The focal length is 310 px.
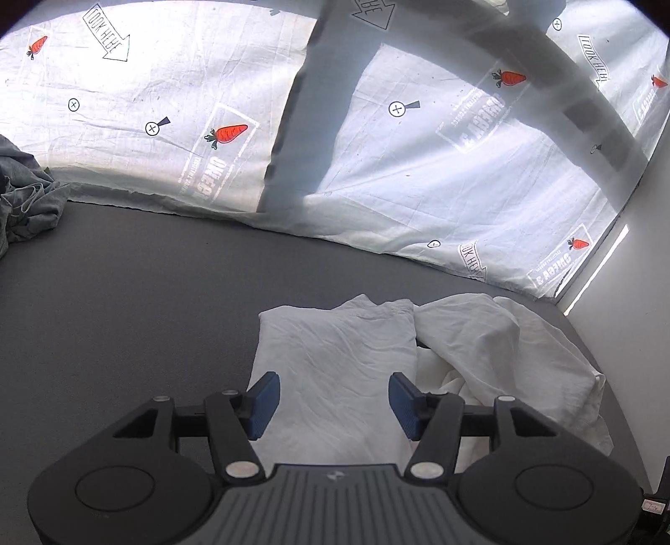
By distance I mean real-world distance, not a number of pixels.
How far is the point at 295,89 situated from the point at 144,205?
0.316 meters

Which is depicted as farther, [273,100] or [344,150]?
[344,150]

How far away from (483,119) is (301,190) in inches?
13.46

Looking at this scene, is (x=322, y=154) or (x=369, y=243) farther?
(x=369, y=243)

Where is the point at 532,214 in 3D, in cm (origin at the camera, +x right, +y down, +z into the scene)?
(44.4, -20.7, 58.0)

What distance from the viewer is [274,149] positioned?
44.1 centimetres

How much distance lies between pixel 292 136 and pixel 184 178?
204 millimetres

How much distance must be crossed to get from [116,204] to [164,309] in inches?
11.07

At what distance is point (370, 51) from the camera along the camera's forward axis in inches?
13.27

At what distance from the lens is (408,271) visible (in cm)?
57.9

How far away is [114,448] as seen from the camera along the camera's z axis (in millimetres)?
58

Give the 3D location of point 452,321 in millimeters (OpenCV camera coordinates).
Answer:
(146, 18, 368)

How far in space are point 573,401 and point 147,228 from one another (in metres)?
0.684

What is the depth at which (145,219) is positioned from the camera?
433 mm

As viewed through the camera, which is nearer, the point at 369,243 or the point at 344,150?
the point at 344,150

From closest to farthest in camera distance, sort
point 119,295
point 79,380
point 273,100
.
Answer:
point 79,380 → point 119,295 → point 273,100

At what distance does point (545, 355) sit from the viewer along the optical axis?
15.75 inches

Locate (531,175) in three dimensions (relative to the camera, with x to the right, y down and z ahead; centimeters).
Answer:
(40.0, -26.7, 50.3)

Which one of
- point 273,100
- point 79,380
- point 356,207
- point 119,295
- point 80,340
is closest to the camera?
point 79,380

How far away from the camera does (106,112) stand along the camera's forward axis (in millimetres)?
347

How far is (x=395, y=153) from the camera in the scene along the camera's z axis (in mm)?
466

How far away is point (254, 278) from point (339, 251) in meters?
0.184

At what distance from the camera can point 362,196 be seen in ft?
1.732
